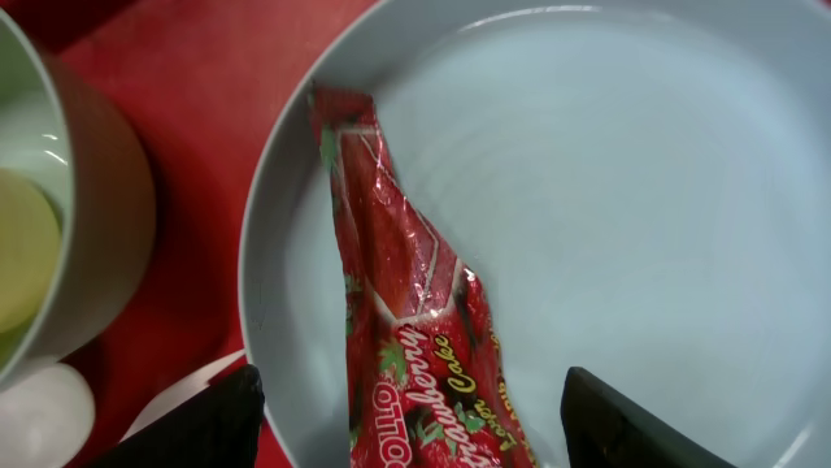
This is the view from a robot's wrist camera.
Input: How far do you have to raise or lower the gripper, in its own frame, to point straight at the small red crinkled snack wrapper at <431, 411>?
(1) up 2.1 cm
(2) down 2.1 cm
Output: 2
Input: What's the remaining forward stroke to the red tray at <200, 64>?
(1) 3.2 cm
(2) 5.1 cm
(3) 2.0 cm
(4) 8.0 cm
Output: 4
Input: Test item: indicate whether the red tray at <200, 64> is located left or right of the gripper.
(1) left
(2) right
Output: 1
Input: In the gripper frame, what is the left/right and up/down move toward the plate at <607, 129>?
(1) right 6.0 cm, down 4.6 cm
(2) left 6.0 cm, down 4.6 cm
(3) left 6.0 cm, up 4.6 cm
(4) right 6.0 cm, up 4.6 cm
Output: 4
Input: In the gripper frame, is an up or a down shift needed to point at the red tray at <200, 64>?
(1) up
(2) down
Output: 1
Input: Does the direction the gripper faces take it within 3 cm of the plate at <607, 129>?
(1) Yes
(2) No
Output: 2
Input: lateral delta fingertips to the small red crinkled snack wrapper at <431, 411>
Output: right 0.6 cm
